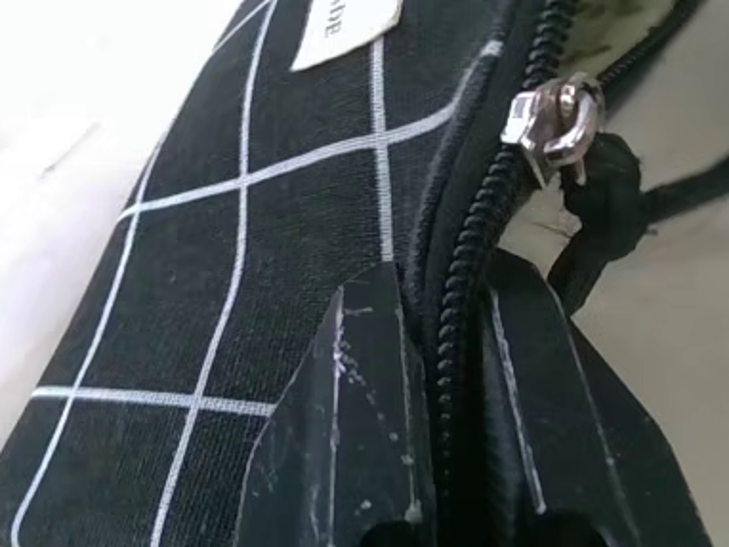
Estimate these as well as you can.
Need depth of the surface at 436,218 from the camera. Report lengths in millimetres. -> About 80 mm
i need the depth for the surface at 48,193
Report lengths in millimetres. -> About 200 mm
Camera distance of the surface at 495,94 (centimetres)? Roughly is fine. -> About 8 cm
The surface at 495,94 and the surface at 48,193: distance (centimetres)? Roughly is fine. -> About 15 cm
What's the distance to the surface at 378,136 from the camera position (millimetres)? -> About 110 mm
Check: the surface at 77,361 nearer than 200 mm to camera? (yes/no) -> Yes
